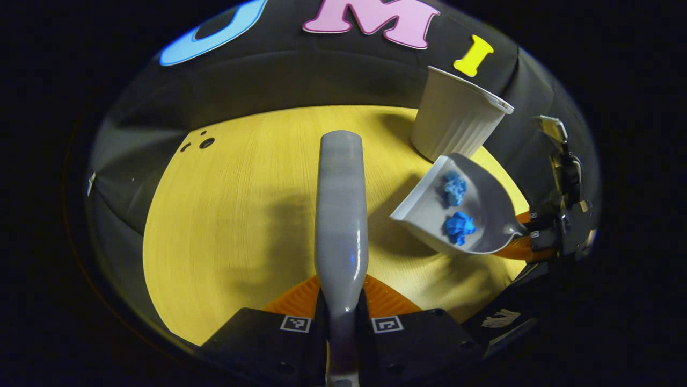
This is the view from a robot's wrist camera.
What's the distance from my viewpoint to the broom at (341, 215) (centimetres)? Answer: 10.8 centimeters
Checking: how far is the yellow desktop at (241, 215) from my camera right now (centimetres)? Answer: 23.0 centimeters
If I drew a straight line from pixel (268, 138) to the yellow desktop at (241, 215), how long would it be (centimetres)? Answer: 21.7 centimeters
How far away does pixel (223, 120) sit from the point where this was shot (centimetres)? Answer: 39.2 centimeters
Given 40 centimeters, is pixel (435, 287) nearer the camera than that? Answer yes or no. Answer: yes
What's the depth to pixel (413, 216) (centimetres)? Answer: 23.5 centimeters
Between pixel (268, 138) and pixel (247, 190), which is further from where the shot was taken? Answer: pixel (268, 138)
